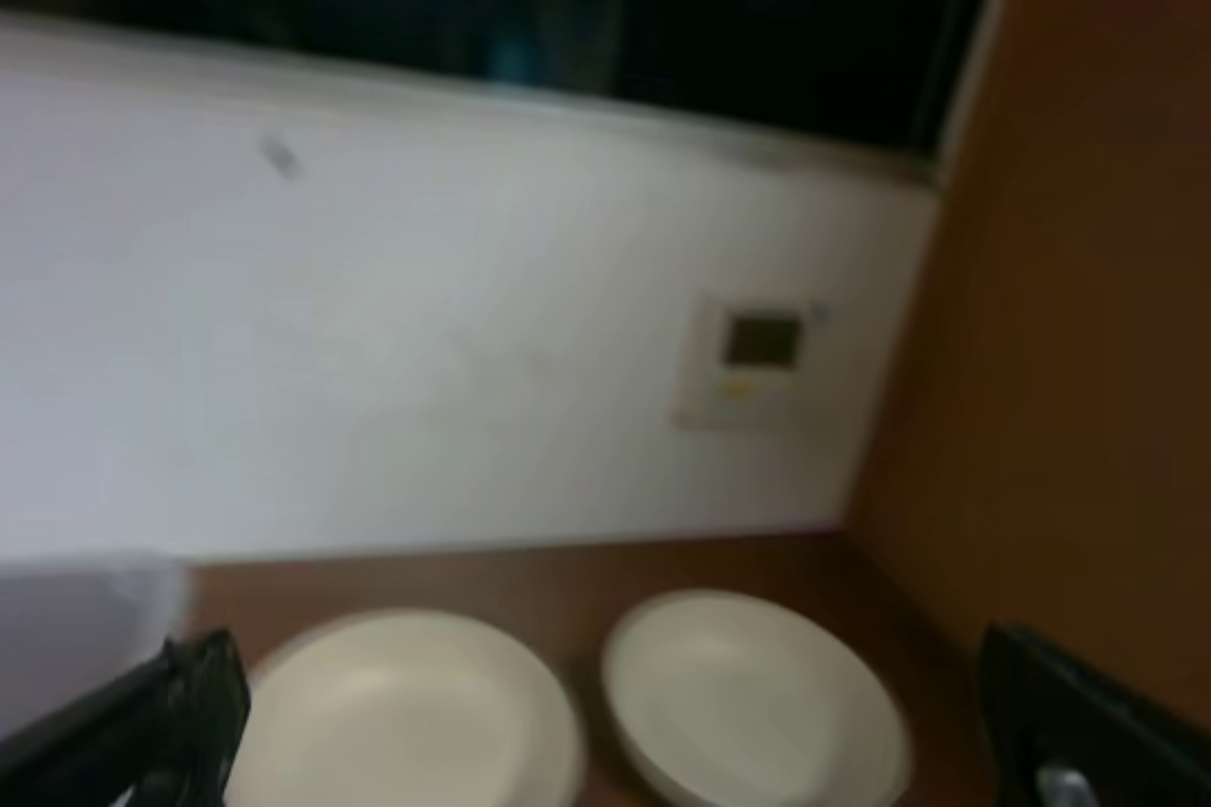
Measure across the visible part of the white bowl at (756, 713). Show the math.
Real size ≈ 19.6 cm
Opposite edges: (608, 699), (891, 699)
Size in the image = 891 - 608 = 283 px
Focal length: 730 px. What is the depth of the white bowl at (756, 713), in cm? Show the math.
Depth = focal length × real size / size in the image = 730 × 19.6 / 283 = 50.6 cm
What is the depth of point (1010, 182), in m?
0.583
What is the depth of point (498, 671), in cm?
48.8
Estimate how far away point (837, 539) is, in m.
0.770
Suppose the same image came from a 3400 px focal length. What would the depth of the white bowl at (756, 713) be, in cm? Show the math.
Depth = focal length × real size / size in the image = 3400 × 19.6 / 283 = 235.5 cm
